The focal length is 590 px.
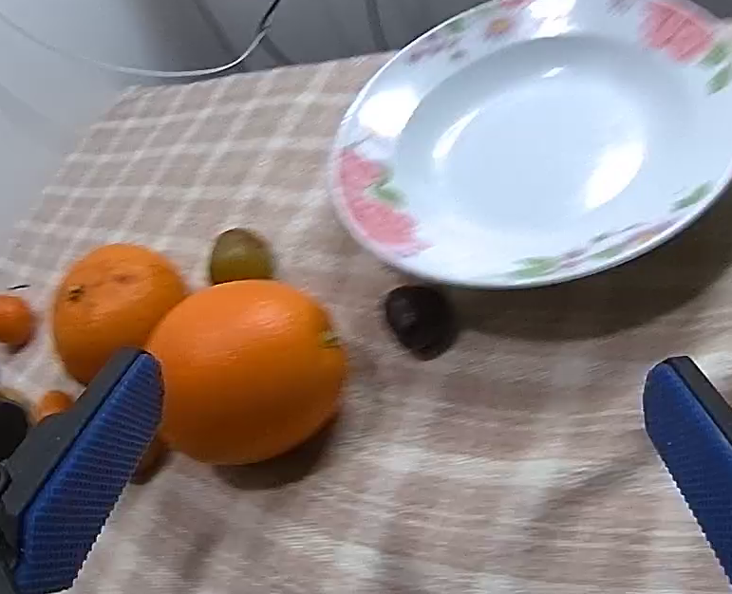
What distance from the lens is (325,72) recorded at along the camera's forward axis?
0.358 meters

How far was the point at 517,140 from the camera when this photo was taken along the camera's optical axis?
0.247 m

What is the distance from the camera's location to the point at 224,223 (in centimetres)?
31.4

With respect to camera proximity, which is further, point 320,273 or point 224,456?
point 320,273

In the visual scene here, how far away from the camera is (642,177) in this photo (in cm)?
20.2

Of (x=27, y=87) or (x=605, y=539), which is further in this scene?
(x=27, y=87)

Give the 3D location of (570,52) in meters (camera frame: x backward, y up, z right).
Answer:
(-0.250, 0.115, 0.098)

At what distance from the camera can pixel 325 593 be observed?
0.176 m

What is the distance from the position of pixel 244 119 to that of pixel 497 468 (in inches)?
11.12

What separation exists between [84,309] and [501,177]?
0.191 m

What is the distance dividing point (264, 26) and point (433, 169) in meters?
0.383

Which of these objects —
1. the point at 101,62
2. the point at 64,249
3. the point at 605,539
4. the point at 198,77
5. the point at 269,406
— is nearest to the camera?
the point at 605,539

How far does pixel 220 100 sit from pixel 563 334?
0.310m

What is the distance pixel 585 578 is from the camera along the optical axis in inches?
5.78

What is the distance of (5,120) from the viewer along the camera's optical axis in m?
0.421

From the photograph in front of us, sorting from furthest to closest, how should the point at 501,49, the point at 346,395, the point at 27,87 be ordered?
the point at 27,87, the point at 501,49, the point at 346,395

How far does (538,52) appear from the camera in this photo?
0.259 meters

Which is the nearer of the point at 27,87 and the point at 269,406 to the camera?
the point at 269,406

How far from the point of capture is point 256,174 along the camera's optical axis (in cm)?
32.5

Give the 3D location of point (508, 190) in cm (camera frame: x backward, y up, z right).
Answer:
(-23.5, 4.4, 5.9)

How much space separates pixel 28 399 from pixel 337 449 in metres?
0.206

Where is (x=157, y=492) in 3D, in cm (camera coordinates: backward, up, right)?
(-22.7, -8.5, -8.7)

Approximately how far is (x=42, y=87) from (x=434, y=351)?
1.445 feet
